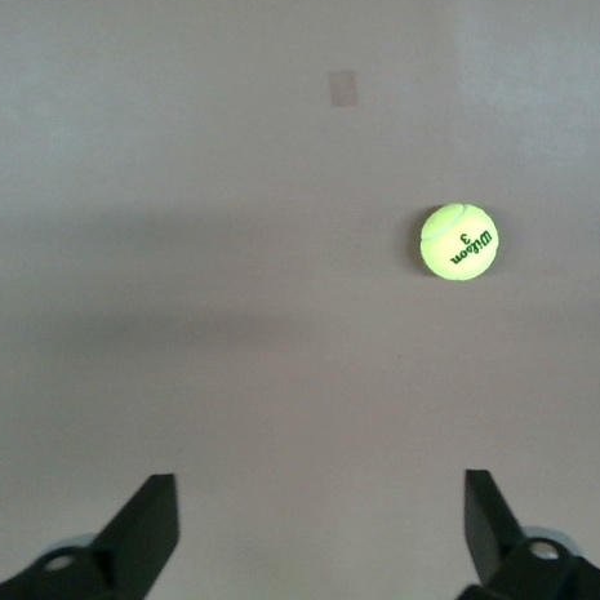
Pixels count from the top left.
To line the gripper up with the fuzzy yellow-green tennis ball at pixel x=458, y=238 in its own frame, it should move 9.7 cm right and 8.8 cm up.
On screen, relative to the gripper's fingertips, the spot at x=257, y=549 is lower.
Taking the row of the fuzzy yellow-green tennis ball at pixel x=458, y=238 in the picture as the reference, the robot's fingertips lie below it.
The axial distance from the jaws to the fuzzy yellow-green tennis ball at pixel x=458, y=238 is 26.7 cm.
